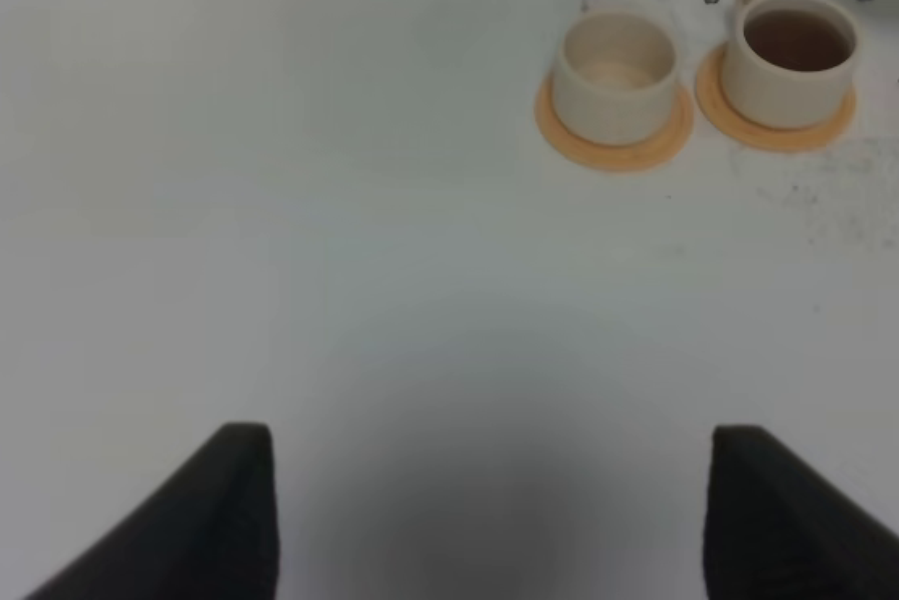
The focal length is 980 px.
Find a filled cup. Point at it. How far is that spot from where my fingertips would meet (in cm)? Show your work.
Where the fingertips would meet: at (499, 457), depth ≈ 12.4 cm
Filled cup: at (788, 62), depth ≈ 45.4 cm
Forward = object depth − fingertip depth = 45.4 − 12.4 = 33.0 cm
Right of the fingertips ≈ 14.2 cm
Down from the fingertips ≈ -10.2 cm
Distance = √(forward² + right² + down²) = √(33.0² + 14.2² + (-10.2)²) = 37.3 cm
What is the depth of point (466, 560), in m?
0.337
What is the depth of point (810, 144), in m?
0.447
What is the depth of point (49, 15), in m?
0.499
